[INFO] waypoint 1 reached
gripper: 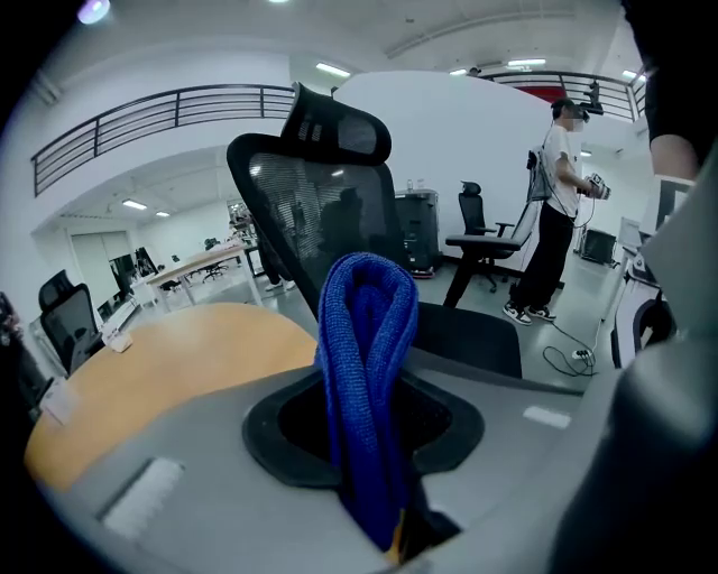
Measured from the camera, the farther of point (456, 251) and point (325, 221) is point (456, 251).
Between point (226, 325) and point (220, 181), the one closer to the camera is point (226, 325).
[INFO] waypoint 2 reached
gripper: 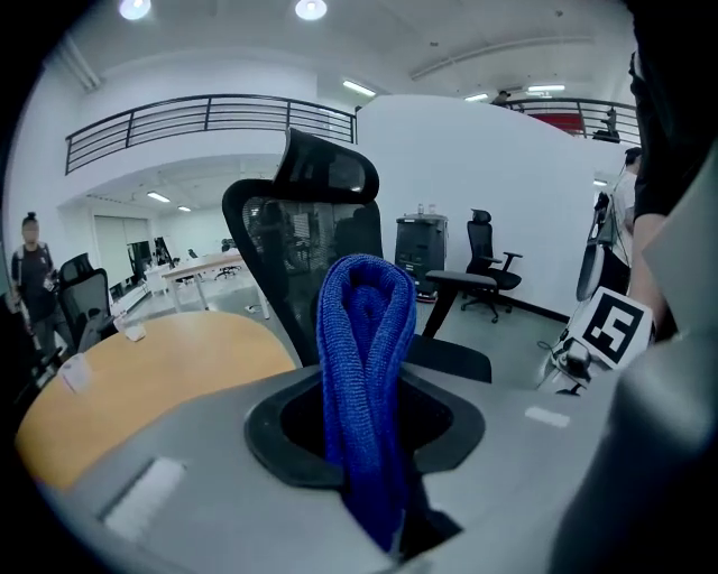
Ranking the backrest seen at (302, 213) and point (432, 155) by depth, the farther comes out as point (432, 155).
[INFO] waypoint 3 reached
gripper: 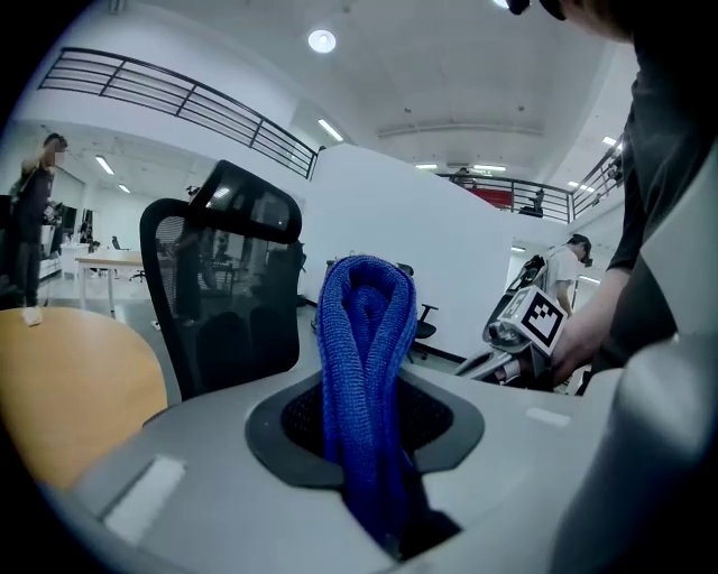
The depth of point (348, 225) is 3.0 m.
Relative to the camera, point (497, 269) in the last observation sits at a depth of 1.8 m.
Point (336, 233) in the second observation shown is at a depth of 0.5 m.
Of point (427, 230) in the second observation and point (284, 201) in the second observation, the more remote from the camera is point (427, 230) in the second observation.
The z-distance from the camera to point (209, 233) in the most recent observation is 0.3 m.
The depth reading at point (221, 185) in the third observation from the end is 3.5 m.
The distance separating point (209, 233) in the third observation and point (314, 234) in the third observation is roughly 3.2 m.
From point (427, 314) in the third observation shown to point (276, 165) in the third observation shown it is 4.0 m.
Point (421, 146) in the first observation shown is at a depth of 2.0 m.
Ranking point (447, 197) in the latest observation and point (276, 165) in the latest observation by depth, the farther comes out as point (276, 165) in the latest observation.
